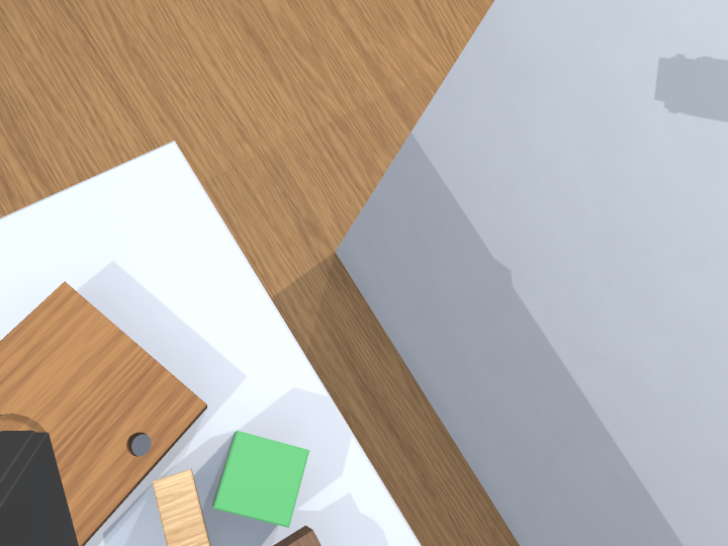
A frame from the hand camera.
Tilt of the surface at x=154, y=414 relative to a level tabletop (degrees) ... 0
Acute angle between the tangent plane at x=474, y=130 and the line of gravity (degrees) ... 0
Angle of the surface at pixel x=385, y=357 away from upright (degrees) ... 90
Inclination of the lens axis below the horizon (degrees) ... 70
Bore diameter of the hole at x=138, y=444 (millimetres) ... 14
